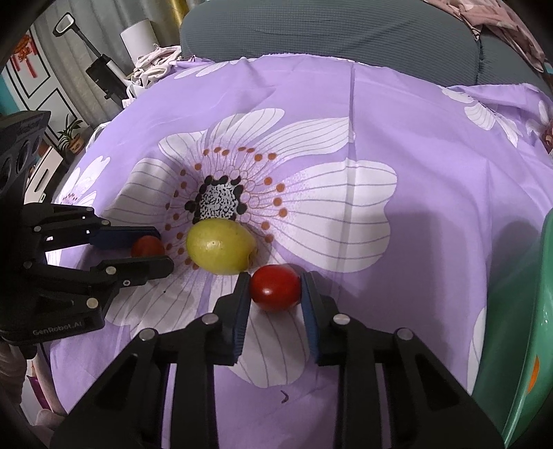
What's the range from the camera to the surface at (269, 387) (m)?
0.097 meters.
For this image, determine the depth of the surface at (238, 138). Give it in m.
0.161 meters.
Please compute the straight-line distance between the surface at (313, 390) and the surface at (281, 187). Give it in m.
0.127 meters.
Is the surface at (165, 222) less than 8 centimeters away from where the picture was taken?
Nope.
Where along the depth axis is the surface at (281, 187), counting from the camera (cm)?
13.8 centimeters.
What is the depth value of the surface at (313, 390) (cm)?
9.0 centimeters.
